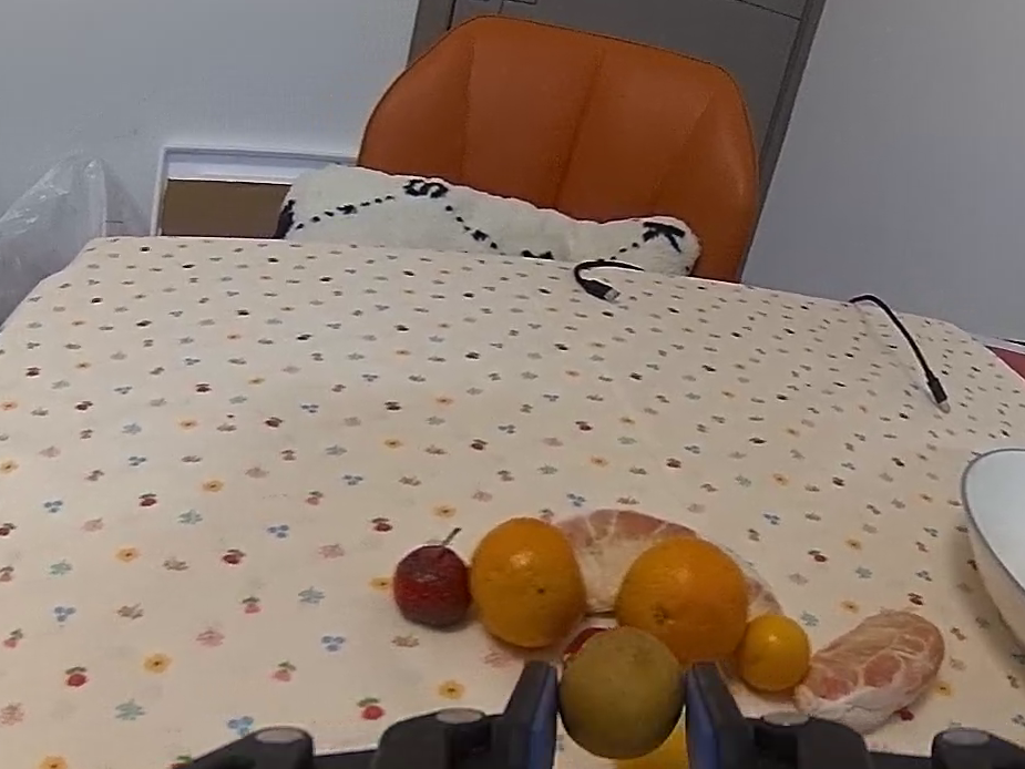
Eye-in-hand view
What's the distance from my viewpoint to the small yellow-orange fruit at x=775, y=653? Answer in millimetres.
256
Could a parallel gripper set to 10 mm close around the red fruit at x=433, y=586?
No.
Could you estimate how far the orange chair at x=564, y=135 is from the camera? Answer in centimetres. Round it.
95
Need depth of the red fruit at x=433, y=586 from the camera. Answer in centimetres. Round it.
25
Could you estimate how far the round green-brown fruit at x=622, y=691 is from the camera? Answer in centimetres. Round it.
14
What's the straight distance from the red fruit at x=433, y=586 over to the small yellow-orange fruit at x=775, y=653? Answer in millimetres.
109
